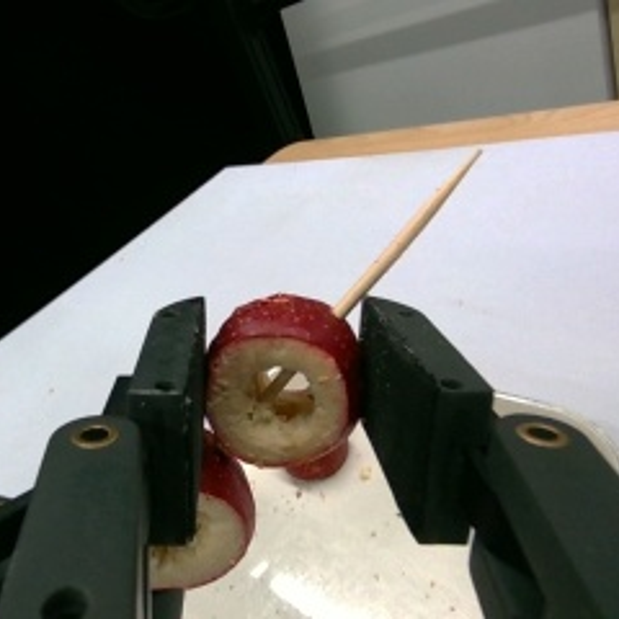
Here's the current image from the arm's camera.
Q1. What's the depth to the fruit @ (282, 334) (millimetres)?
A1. 84 millimetres.

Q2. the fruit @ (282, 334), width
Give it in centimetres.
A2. 2 centimetres.

